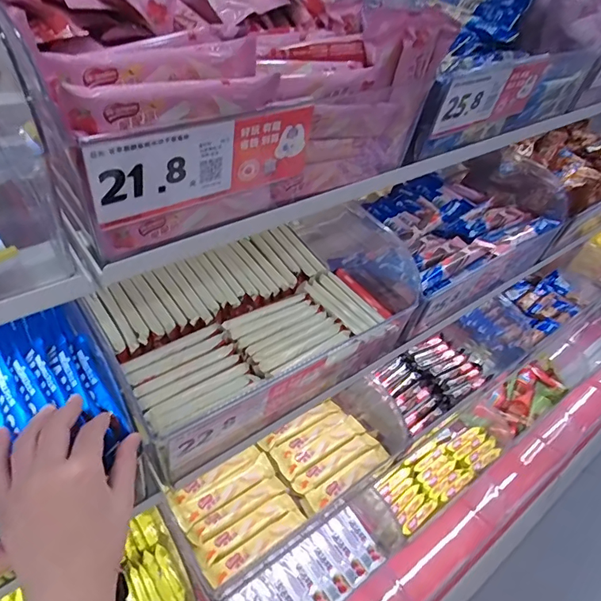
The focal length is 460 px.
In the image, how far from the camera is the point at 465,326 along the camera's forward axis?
96.5 centimetres

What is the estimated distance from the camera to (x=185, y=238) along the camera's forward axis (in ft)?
1.206

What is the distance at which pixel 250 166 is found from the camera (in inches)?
13.65

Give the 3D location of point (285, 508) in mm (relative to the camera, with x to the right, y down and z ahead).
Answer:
(-21, 298, 653)

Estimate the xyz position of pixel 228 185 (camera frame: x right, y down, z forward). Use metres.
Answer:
(-0.054, -0.088, 0.346)

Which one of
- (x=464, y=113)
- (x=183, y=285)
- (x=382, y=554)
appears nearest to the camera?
(x=464, y=113)

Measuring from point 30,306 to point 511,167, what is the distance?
0.741m

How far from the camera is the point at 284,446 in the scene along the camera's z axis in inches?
28.29

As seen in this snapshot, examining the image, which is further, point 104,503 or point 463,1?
point 463,1

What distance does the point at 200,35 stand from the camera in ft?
1.047

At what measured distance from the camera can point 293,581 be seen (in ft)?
2.676

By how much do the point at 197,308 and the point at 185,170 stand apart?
24.2 centimetres

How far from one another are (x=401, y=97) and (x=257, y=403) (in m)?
0.313

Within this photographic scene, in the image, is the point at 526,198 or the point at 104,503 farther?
the point at 526,198

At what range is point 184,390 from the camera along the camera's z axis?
452mm

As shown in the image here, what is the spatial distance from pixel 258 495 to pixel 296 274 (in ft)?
1.066

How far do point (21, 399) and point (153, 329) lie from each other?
0.158m

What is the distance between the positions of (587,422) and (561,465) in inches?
10.56

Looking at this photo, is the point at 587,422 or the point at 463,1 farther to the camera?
the point at 587,422

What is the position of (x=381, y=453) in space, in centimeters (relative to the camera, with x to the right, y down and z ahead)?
(12.7, 23.9, 71.3)

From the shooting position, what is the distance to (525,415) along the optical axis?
1.089 meters

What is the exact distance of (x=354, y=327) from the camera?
543 mm

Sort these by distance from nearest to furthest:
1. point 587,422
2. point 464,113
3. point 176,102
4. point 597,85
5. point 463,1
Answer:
point 176,102 → point 464,113 → point 597,85 → point 463,1 → point 587,422
